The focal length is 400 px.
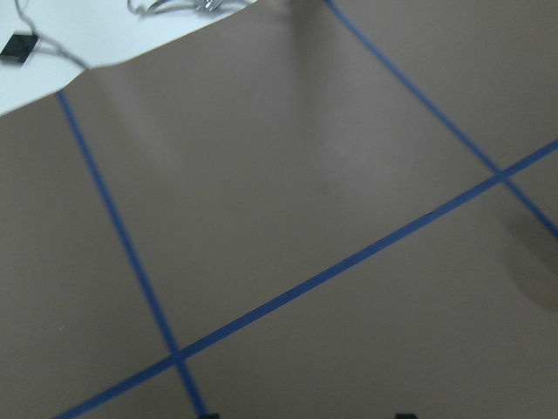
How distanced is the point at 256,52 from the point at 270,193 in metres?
0.229

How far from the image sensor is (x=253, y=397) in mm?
374

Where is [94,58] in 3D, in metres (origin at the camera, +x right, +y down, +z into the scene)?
(-0.272, -0.225, 0.596)

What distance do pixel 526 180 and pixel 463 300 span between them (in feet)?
0.533

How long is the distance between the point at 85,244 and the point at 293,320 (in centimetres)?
25.2

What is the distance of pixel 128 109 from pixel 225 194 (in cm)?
19.6

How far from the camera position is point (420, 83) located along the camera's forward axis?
0.521m

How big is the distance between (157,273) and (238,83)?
0.276 meters

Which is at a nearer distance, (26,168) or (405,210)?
(405,210)

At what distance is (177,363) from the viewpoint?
394 millimetres

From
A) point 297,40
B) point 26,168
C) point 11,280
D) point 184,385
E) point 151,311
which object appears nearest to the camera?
point 184,385

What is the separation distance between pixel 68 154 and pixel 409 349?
0.465 m

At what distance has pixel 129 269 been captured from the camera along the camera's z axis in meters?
0.442

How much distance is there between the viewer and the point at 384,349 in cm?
38.3

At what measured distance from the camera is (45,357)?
40.7cm

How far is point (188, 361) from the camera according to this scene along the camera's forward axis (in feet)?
1.291

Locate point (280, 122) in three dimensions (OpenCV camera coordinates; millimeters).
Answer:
(2, -112, 513)

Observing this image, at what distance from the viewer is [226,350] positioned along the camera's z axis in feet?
1.295

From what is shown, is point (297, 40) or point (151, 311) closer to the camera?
point (151, 311)

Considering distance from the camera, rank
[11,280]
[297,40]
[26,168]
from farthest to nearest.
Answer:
[297,40] > [26,168] > [11,280]

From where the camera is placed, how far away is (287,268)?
0.427 metres

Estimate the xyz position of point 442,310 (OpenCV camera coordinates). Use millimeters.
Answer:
(159, 96, 394)
